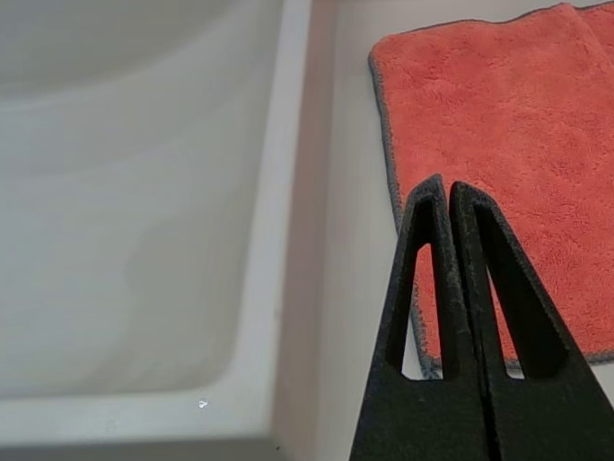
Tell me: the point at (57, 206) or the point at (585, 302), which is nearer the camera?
the point at (585, 302)
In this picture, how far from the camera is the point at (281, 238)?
226 mm
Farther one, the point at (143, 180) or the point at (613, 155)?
the point at (143, 180)
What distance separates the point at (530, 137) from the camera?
284 mm
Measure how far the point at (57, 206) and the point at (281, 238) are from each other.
213 mm
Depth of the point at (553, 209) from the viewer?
262 mm
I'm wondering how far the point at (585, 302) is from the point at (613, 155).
84 mm
